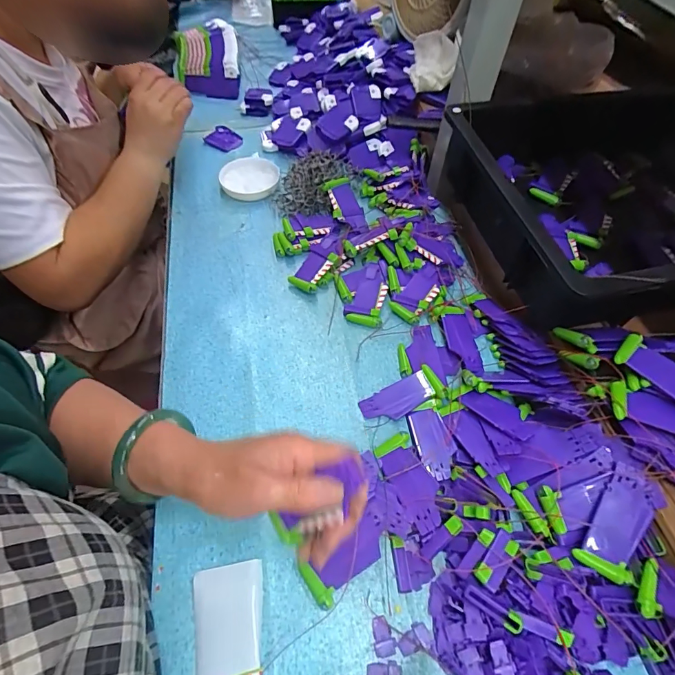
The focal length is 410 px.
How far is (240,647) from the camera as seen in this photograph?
0.319 m

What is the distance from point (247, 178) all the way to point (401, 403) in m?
0.447

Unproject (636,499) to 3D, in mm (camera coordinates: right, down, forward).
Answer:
(247, 134, 336)

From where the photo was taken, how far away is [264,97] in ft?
2.545

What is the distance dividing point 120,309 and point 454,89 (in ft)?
2.046

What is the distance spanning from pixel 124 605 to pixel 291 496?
0.117 m

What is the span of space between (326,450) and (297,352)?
21.4 cm

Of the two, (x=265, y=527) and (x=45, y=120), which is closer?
(x=265, y=527)

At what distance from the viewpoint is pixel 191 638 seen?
1.076 feet

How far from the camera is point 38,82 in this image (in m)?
0.542

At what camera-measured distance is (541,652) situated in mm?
310

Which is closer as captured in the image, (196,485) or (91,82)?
(196,485)

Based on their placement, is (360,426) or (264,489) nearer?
(264,489)

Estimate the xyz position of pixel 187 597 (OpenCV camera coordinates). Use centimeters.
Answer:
(-12.6, 21.9, 34.4)

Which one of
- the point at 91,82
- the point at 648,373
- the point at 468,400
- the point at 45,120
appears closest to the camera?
the point at 648,373

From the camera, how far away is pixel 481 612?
12.56 inches

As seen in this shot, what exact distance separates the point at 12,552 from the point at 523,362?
1.420ft

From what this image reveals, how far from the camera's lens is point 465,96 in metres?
0.509

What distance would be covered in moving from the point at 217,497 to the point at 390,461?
182mm

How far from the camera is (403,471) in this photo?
1.262 ft

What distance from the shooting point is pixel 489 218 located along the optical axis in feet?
1.550

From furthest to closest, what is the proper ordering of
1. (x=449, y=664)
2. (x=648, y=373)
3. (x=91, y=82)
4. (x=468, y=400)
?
(x=91, y=82) > (x=468, y=400) > (x=648, y=373) > (x=449, y=664)

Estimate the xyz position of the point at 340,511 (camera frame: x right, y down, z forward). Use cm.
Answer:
(0.2, 11.5, 27.0)
